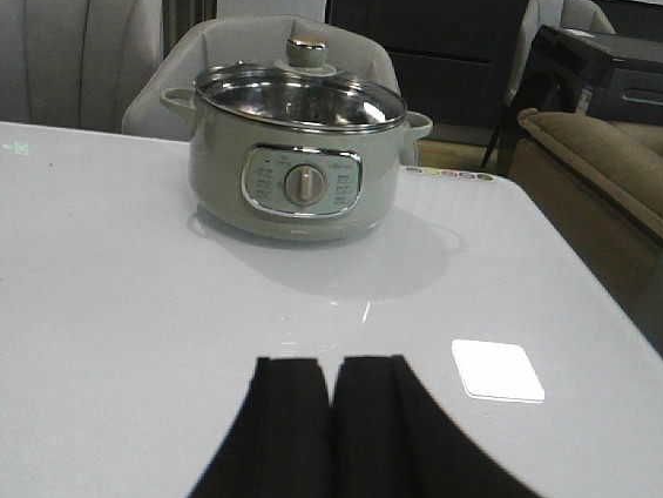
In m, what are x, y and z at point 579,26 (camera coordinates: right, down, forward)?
(1.221, -1.097, 2.881)

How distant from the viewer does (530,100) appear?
2.16 metres

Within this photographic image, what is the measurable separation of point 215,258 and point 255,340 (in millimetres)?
137

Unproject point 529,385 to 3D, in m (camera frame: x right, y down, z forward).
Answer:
(0.166, 0.114, 0.488)

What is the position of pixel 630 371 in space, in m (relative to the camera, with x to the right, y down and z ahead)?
(0.268, 0.110, 0.527)

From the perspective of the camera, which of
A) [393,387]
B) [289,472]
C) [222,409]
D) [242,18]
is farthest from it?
[242,18]

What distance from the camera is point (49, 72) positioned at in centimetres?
143.7

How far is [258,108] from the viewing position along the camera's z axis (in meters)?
0.60

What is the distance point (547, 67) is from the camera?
6.902 feet

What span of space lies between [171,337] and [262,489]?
41.6 centimetres

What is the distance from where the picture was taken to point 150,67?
1.31 metres

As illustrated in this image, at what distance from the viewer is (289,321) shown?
514mm

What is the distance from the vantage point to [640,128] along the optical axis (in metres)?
1.69

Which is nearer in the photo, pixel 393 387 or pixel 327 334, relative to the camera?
pixel 393 387

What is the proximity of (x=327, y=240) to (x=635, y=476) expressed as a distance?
36.9cm

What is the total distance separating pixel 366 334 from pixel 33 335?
27.2cm

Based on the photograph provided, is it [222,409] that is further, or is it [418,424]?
[222,409]

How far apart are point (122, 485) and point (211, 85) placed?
0.43 meters

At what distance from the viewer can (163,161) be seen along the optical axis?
792 millimetres

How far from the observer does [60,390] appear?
1.349 feet

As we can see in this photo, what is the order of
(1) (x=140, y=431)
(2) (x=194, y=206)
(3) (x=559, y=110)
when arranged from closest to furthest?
(1) (x=140, y=431), (2) (x=194, y=206), (3) (x=559, y=110)

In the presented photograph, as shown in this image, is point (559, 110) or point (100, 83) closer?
point (100, 83)

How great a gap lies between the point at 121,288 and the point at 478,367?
1.064ft
